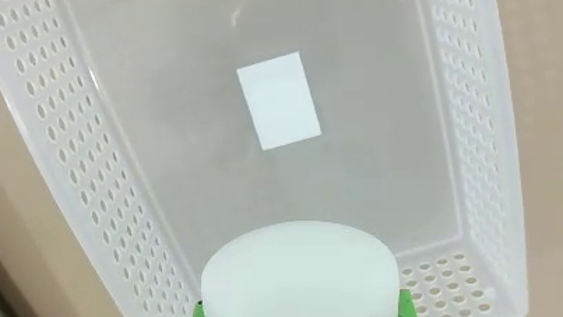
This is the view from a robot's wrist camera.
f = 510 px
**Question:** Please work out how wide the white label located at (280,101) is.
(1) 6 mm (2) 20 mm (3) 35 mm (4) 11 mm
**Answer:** (3) 35 mm

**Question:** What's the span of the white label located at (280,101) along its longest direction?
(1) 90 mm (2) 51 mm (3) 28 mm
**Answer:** (2) 51 mm

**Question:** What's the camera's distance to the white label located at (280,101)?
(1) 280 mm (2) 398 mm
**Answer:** (1) 280 mm

